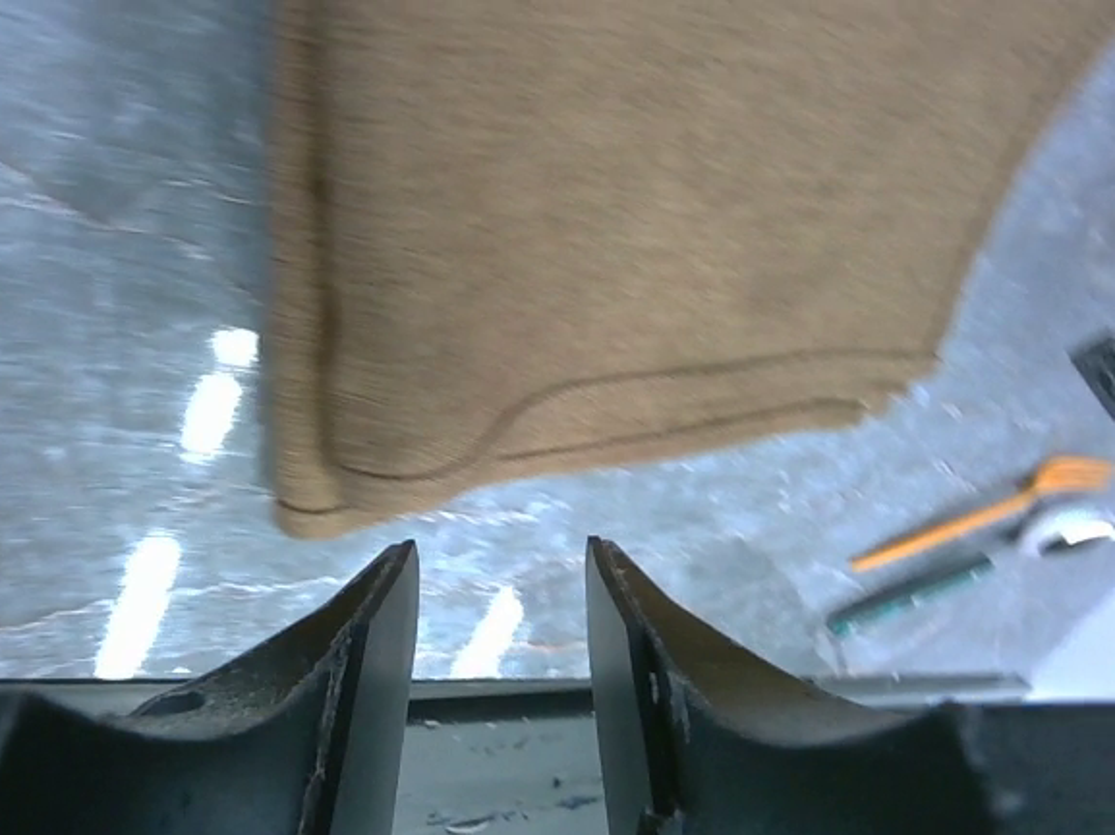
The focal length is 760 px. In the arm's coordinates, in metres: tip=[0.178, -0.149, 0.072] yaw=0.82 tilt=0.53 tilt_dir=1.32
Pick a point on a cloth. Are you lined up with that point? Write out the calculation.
Cloth: at (588, 232)
Where the gripper would land: (401, 429)
Gap right in the image: about 0.056 m
Gap up in the image: about 0.038 m
Image right, in the arm's axes = (cos(yaw), sin(yaw)) = (cos(0.82), sin(0.82)) = (0.682, 0.731)
Image up, in the arm's axes = (-sin(yaw), cos(yaw)) = (-0.731, 0.682)
Move = gap right * image right + gap up * image up = 0.056 * (0.682, 0.731) + 0.038 * (-0.731, 0.682) = (0.010, 0.067) m
New position = tip + move = (0.178, -0.149) + (0.010, 0.067) = (0.188, -0.082) m
Length of the move = sqrt(0.010^2 + 0.067^2) = 0.068 m
Lined up (within 0.02 m)? 0.068 >= 0.02, so no
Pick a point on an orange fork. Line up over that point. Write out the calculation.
Orange fork: at (1061, 474)
Where the gripper would land: (401, 429)
Gap right in the image: about 0.384 m
Gap up in the image: about -0.153 m
Image right, in the arm's axes = (cos(yaw), sin(yaw)) = (cos(0.82), sin(0.82)) = (0.682, 0.731)
Image up, in the arm's axes = (-sin(yaw), cos(yaw)) = (-0.731, 0.682)
Move = gap right * image right + gap up * image up = 0.384 * (0.682, 0.731) + (-0.153) * (-0.731, 0.682) = (0.374, 0.176) m
New position = tip + move = (0.178, -0.149) + (0.374, 0.176) = (0.552, 0.027) m
Length of the move = sqrt(0.374^2 + 0.176^2) = 0.413 m
Lined up before moving (within 0.02 m)? 0.413 >= 0.02, so no
